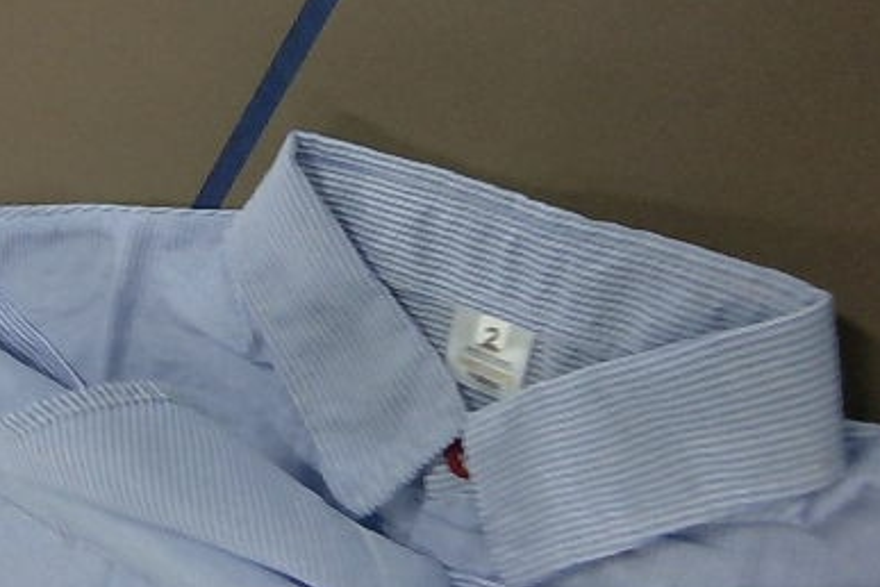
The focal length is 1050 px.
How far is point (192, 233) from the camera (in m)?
0.36
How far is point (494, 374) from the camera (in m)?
0.30
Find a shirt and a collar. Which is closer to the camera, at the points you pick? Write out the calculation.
Shirt: at (167, 542), depth: about 34.3 cm
Collar: at (678, 406), depth: about 26.7 cm
Compare the depths: 26.7 < 34.3
Closer: collar
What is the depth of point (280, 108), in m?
0.35
